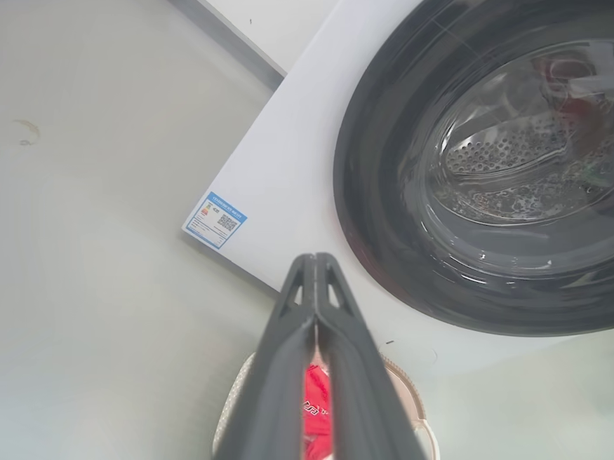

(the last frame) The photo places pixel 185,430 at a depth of 46 cm.
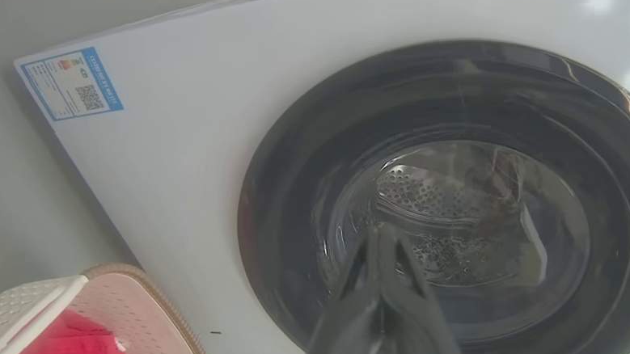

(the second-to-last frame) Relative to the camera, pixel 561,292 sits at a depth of 43 cm.
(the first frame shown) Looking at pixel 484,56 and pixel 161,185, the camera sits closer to pixel 484,56.
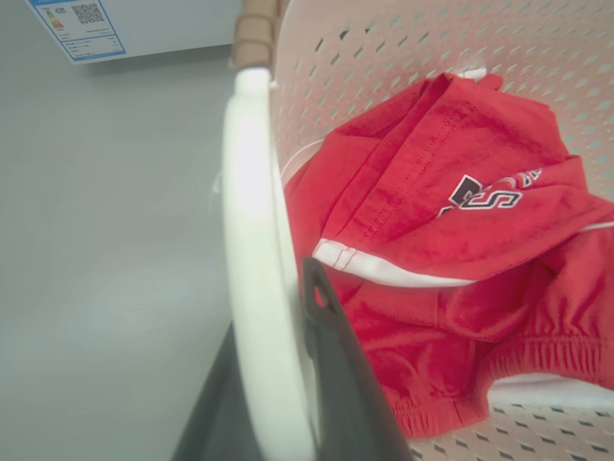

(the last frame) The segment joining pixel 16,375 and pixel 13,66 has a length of 41 cm.
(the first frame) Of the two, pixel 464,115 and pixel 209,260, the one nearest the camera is pixel 464,115.
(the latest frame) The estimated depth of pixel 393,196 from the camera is 18 cm.
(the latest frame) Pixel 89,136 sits 41 cm from the camera.
